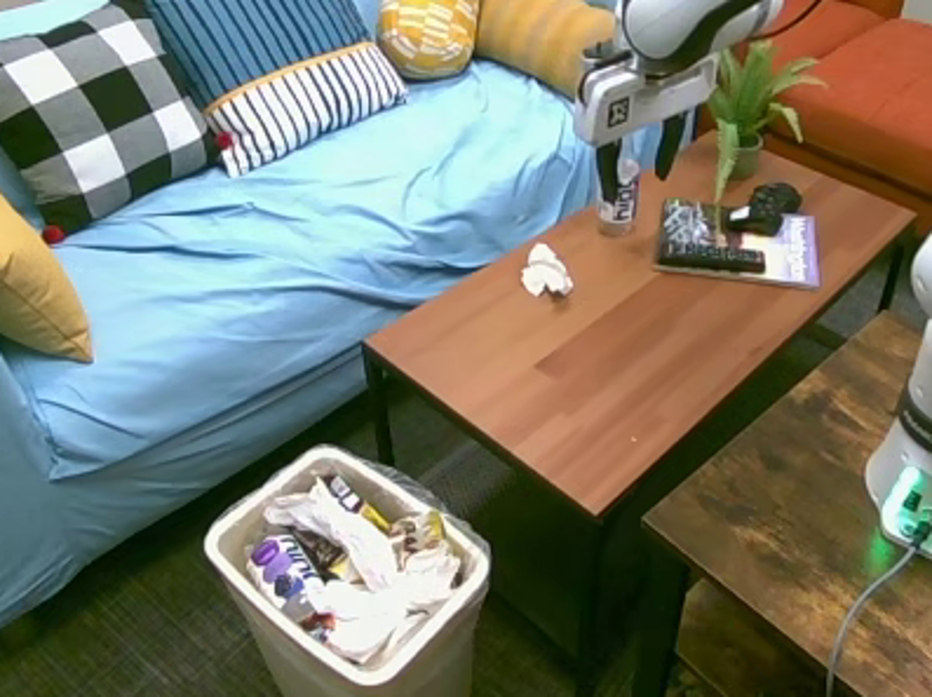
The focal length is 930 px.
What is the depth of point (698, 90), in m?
1.095
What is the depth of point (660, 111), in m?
1.065
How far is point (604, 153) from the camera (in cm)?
106.5
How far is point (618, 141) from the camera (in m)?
1.052
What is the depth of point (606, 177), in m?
1.088
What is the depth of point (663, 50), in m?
0.853
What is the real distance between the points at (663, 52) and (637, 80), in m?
0.157
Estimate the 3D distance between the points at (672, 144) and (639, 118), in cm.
9.4
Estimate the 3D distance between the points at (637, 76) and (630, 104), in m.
0.032
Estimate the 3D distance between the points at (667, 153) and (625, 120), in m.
0.120
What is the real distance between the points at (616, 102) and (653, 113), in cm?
6.8
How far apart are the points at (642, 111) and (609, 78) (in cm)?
7.0
